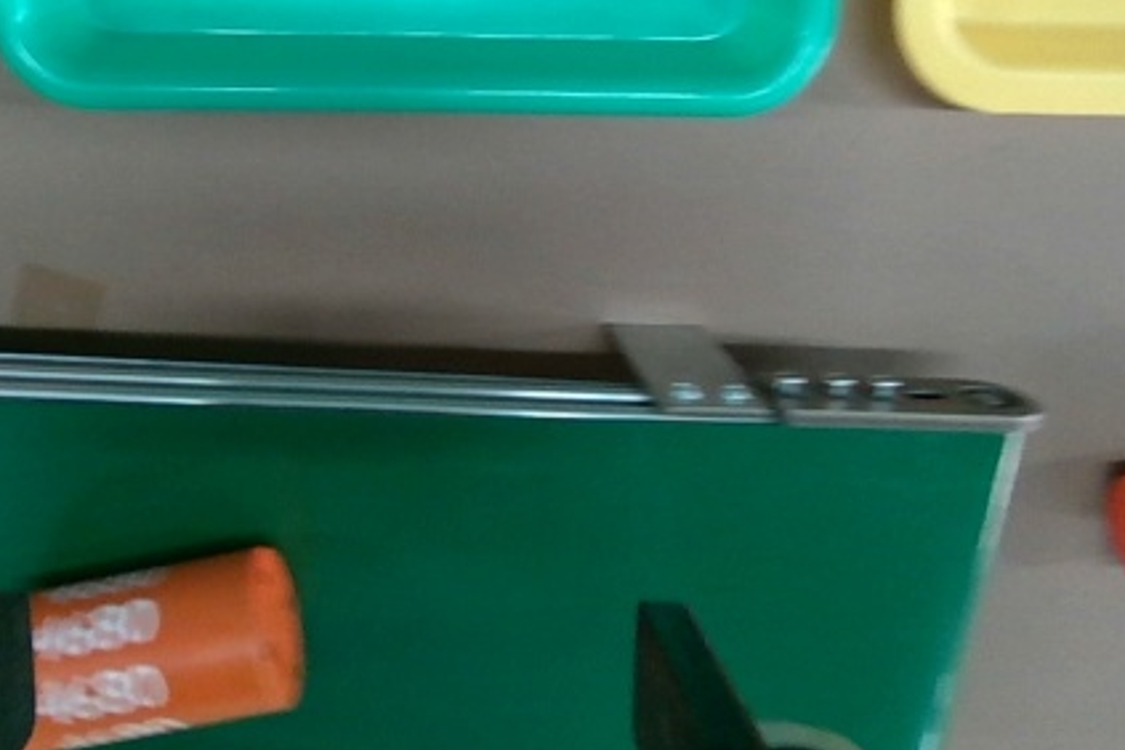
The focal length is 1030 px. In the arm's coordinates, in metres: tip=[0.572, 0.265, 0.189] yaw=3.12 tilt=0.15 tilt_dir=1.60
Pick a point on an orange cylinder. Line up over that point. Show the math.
Orange cylinder: pixel (195, 644)
Going straight down, the gripper lands at: (368, 276)
Error right in the image ~ -0.047 m
Error up in the image ~ -0.078 m
Image right, in the arm's axes = (cos(yaw), sin(yaw)) = (cos(3.12), sin(3.12)) = (-1.000, 0.022)
Image up, in the arm's axes = (-sin(yaw), cos(yaw)) = (-0.022, -1.000)
Move = error right * image right + error up * image up = -0.047 * (-1.000, 0.022) + (-0.078) * (-0.022, -1.000) = (0.049, 0.077) m
Target = tip + move = (0.572, 0.265) + (0.049, 0.077) = (0.621, 0.342) m
Length of the move = sqrt(0.049**2 + 0.077**2) = 0.091 m
Lined up before the move (within 0.02 m)? 0.091 >= 0.02, so no
